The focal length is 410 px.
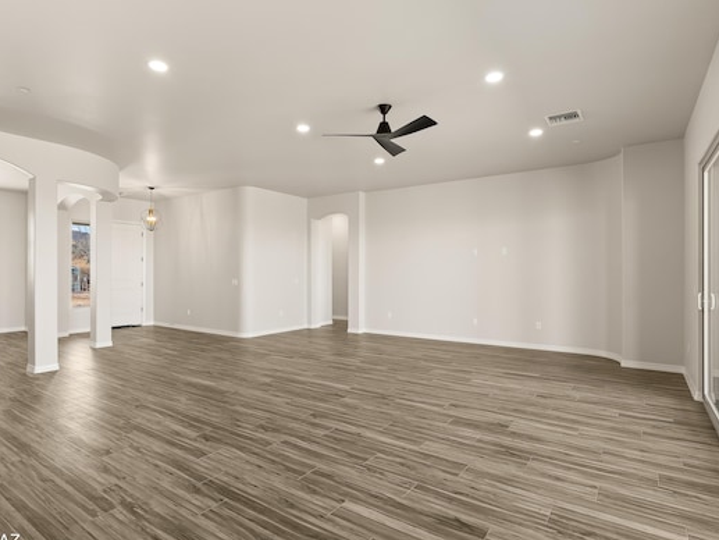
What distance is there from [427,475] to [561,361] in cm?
433

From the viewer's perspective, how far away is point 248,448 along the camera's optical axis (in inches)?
120

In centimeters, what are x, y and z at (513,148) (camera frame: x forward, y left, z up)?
(580, -216, 171)

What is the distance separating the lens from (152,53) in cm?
314

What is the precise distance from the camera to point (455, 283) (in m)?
7.90

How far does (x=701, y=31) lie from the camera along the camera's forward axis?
2995mm

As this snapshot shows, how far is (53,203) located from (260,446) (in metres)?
4.64

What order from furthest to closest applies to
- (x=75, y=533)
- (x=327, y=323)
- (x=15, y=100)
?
(x=327, y=323) → (x=15, y=100) → (x=75, y=533)

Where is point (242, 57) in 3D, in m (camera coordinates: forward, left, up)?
(3.24, 0.94, 1.71)

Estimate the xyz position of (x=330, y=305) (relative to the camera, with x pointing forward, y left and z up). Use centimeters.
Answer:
(1027, 75, -90)

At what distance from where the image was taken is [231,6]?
8.53ft

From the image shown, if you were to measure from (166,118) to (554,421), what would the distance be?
5043 mm

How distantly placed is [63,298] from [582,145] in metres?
9.98

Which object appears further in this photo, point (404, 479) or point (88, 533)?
point (404, 479)

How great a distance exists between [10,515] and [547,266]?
721 centimetres

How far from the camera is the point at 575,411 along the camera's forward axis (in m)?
4.00

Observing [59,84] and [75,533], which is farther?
[59,84]

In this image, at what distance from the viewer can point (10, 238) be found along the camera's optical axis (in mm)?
8437

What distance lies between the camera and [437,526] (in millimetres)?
2145

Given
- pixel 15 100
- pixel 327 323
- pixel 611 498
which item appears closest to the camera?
pixel 611 498

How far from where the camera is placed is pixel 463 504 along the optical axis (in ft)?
7.74

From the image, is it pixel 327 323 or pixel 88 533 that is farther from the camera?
pixel 327 323

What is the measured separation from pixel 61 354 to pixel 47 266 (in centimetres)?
198
